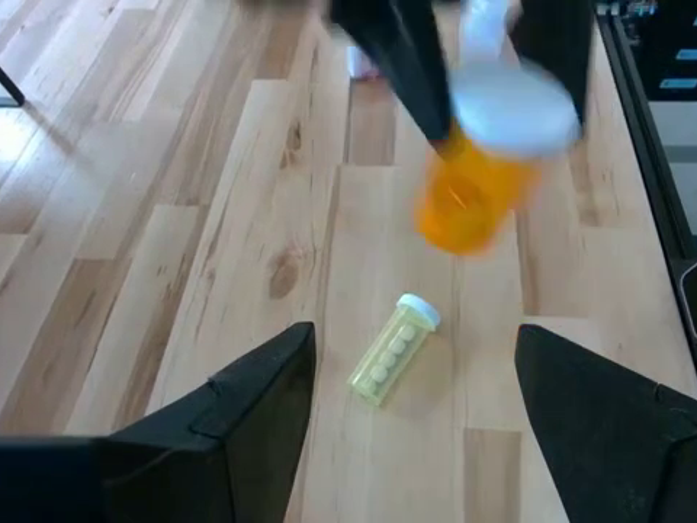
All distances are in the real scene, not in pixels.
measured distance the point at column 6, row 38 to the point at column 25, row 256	0.291 m.
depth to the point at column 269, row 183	0.361 m.
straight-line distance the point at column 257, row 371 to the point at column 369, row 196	0.274 m.
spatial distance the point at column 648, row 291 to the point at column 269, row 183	0.271 m.
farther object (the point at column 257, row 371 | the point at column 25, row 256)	The point at column 25, row 256.
